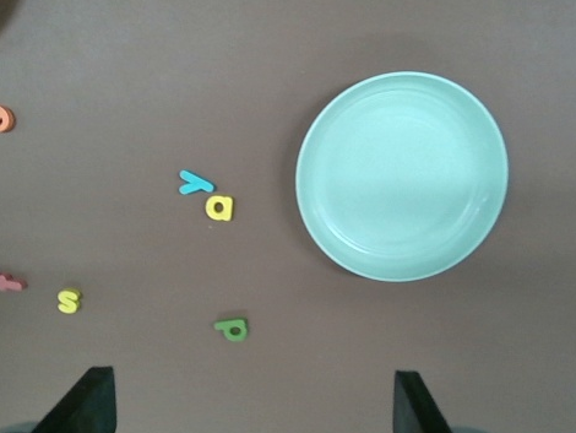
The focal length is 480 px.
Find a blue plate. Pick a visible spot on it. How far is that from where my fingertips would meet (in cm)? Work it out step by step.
Where the fingertips would meet: at (258, 380), depth: about 16.4 cm
Blue plate: at (402, 174), depth: about 46.4 cm
Forward = object depth - fingertip depth = 46.4 - 16.4 = 30.0 cm
Right of the fingertips: about 12.1 cm
Down from the fingertips: about -9.2 cm
Straight-line distance = sqrt(forward^2 + right^2 + down^2) = sqrt(30.0^2 + 12.1^2 + (-9.2)^2) = 33.6 cm
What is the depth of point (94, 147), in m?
0.465
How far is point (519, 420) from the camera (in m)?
0.528
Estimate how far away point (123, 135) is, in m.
0.462
